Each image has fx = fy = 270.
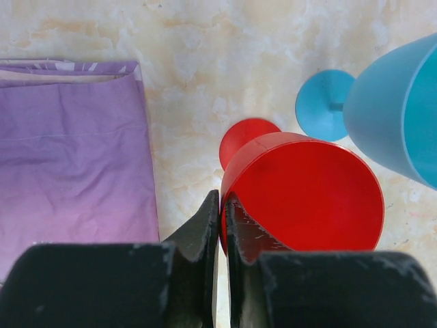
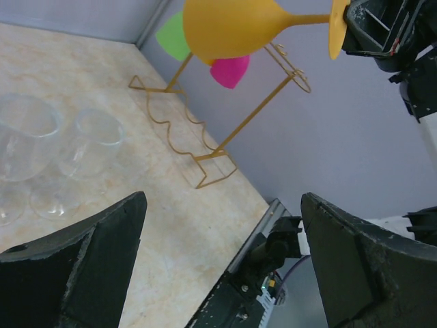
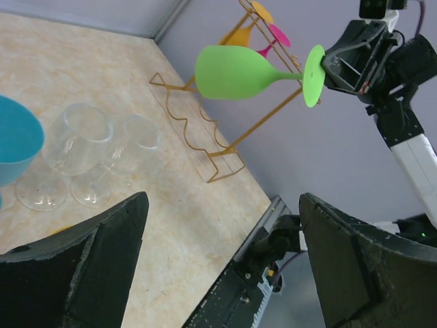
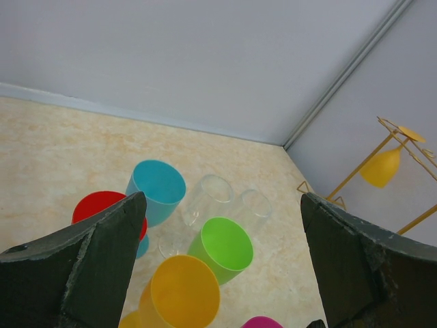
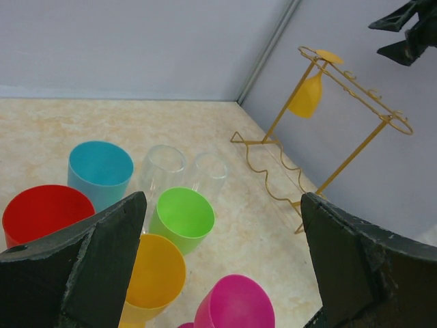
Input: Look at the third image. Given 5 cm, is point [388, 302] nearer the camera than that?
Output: No
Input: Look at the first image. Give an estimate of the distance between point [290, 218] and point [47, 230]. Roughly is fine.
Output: 26 cm
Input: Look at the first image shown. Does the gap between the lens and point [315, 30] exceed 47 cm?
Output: No
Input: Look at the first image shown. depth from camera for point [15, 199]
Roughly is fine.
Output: 27 cm
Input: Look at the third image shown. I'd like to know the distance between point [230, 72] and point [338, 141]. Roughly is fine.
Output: 57 cm
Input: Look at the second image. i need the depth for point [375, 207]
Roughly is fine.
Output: 77 cm
